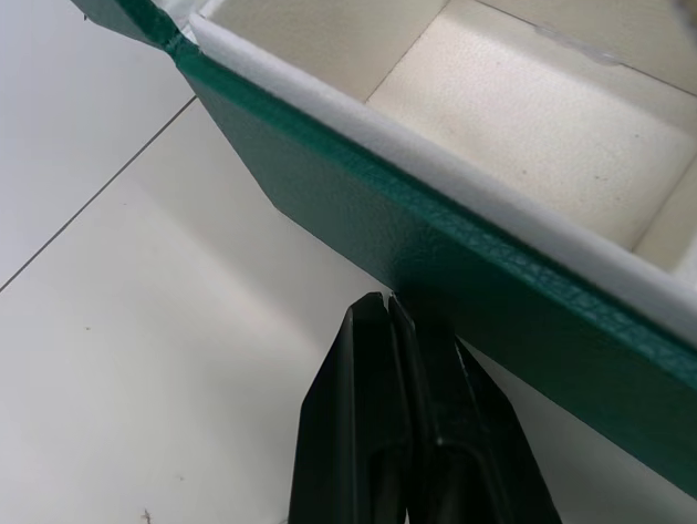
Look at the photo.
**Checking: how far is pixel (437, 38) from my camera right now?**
12.7 centimetres.

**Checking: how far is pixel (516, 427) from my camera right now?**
6.2 centimetres.

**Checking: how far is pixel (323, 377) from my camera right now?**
6.9 centimetres.

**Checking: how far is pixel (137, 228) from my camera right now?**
12.7 centimetres.

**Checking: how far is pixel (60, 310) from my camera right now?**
12.3 centimetres.

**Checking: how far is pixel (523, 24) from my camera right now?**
12.4 centimetres.

